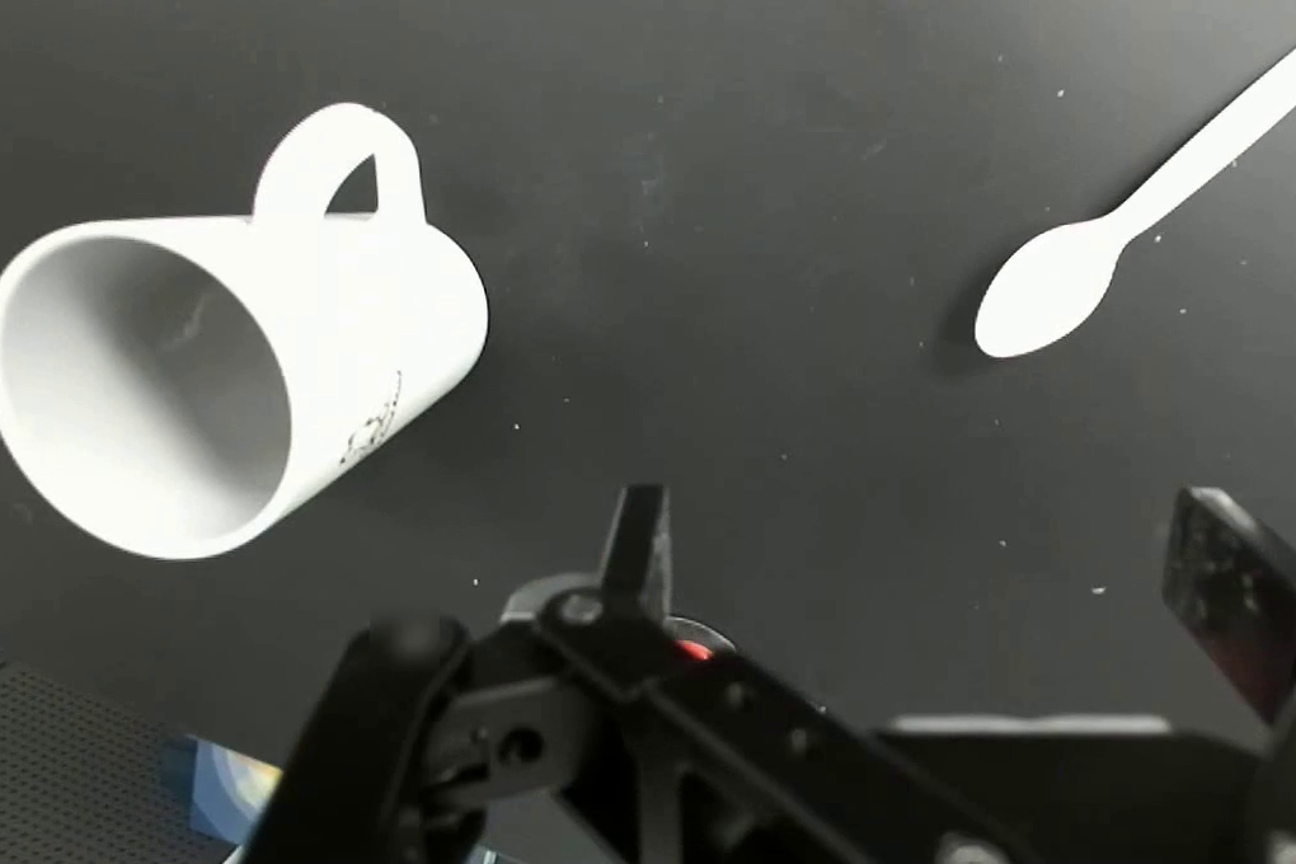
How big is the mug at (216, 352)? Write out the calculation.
Real size ≈ 13.8 cm
Edges: (12, 455), (448, 237)
Size in the image = sqrt((448 - 12)^2 + (455 - 237)^2) = 487 px
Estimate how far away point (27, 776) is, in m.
0.769
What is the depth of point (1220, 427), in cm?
31.5
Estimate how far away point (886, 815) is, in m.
0.074
